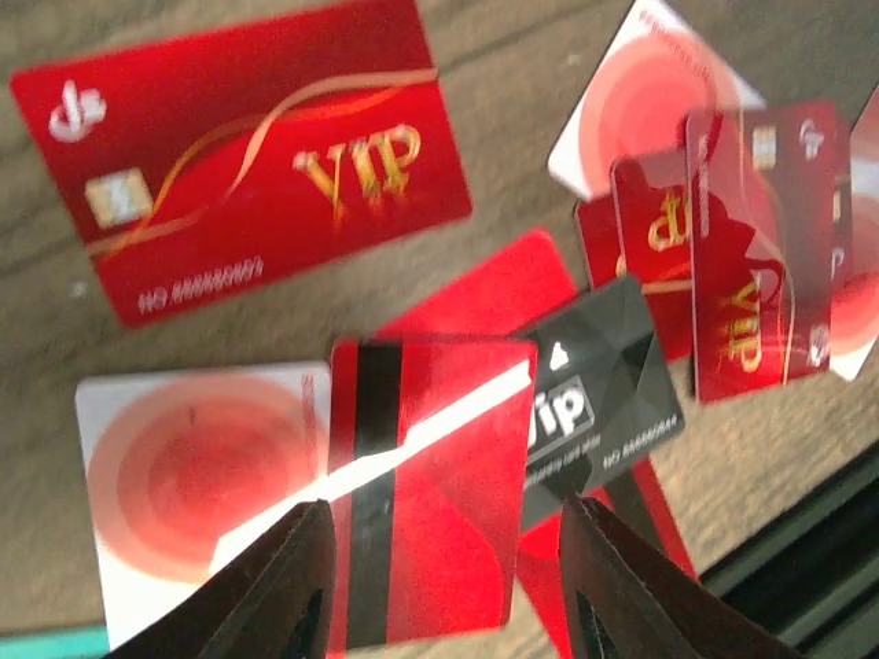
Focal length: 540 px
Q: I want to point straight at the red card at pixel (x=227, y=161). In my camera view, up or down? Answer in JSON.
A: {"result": "up"}
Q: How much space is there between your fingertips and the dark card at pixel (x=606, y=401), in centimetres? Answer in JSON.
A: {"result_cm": 7.7}
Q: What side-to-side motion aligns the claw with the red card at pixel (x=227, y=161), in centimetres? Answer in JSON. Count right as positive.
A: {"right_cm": -4.8}
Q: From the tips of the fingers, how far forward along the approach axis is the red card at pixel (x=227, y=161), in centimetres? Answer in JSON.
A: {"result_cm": 5.0}
